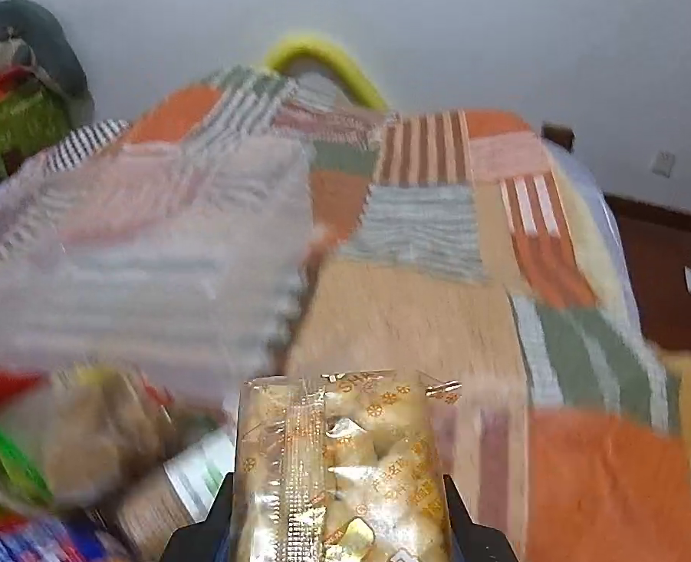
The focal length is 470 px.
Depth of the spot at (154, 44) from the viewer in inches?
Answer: 57.3 inches
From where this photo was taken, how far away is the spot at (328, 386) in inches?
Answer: 4.5 inches
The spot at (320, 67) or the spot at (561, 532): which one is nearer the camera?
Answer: the spot at (561, 532)
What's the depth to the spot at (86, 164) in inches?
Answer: 27.3 inches
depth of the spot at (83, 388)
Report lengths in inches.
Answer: 6.5 inches
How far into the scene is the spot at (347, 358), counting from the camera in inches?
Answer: 9.3 inches
